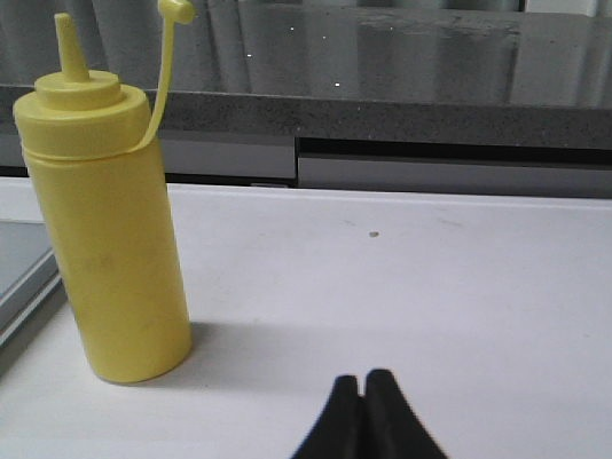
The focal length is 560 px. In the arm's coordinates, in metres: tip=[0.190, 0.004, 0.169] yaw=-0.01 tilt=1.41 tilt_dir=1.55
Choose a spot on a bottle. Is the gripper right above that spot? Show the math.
Bottle: at (87, 128)
Going straight down, the gripper lands: below the image
Error right in the image ≈ -0.128 m
Error up in the image ≈ 0.167 m
Image right, in the arm's axes = (cos(yaw), sin(yaw)) = (cos(-0.01), sin(-0.01)) = (1.000, -0.010)
Image up, in the arm's axes = (-sin(yaw), cos(yaw)) = (0.010, 1.000)
Move = error right * image right + error up * image up = -0.128 * (1.000, -0.010) + 0.167 * (0.010, 1.000) = (-0.126, 0.168) m
Goal = tip + move = (0.190, 0.004) + (-0.126, 0.168) = (0.064, 0.172) m
Distance to move = sqrt((-0.126)^2 + 0.168^2) = 0.210 m
Lined up (within 0.02 m)? 0.210 >= 0.02, so no
